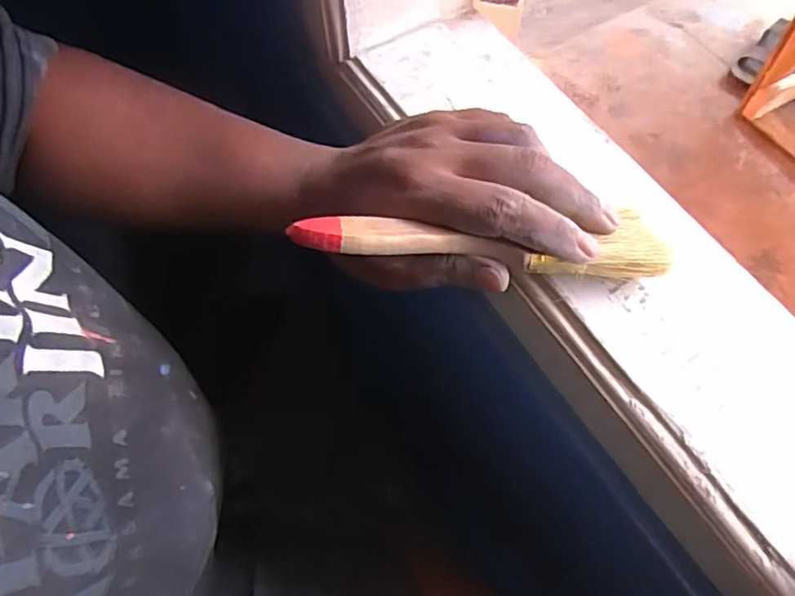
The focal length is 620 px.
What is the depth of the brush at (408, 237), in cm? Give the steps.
Opposite edges: (297, 244), (667, 244)
Actual span parallel to the image plane ≈ 16.9 cm
Apparent span = 667 - 297 = 370 px
Distance = focal length × actual span / apparent span = 620 × 16.9 / 370 = 28.3 cm
